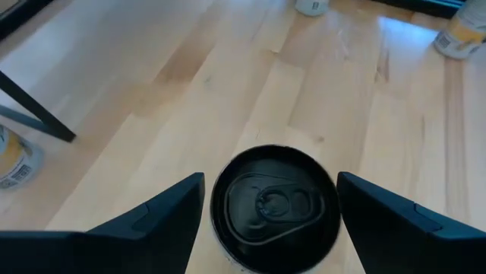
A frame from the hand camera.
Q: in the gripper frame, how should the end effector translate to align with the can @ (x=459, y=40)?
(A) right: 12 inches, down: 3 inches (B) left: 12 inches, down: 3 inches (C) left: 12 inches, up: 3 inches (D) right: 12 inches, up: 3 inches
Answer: D
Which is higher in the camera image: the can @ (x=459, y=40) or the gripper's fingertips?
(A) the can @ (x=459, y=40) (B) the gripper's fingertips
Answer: A
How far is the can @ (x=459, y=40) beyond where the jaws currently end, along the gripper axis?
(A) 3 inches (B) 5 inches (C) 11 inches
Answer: C
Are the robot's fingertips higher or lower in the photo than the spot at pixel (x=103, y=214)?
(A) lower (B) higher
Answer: B
